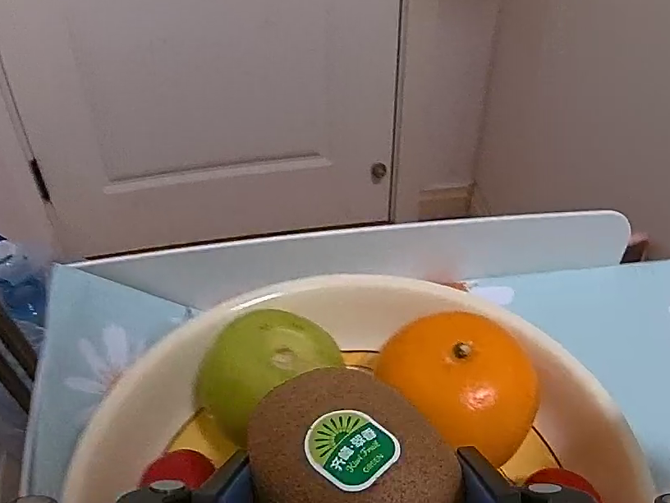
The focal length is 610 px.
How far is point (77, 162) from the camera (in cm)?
116.0
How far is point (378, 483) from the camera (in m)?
0.127
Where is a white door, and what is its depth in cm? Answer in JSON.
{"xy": [202, 2], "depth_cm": 95.8}
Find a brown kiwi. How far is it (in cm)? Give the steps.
Location: (358, 482)
Opposite edges: (258, 501), (457, 461)
Size in the image = √((457 - 258)² + (501 - 461)²) = 203 px
True size ≈ 4.6 cm
Depth = focal length · true size / size in the image = 610 · 4.6 / 203 = 13.8 cm
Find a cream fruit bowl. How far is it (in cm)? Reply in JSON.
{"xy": [604, 413], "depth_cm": 21.2}
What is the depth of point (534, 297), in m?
0.289
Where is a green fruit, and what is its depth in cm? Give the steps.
Location: (259, 359)
Opposite edges: (204, 412), (312, 321)
Size in the image = √((312 - 204)² + (412 - 321)²) = 141 px
True size ≈ 4.9 cm
Depth = focal length · true size / size in the image = 610 · 4.9 / 141 = 21.2 cm
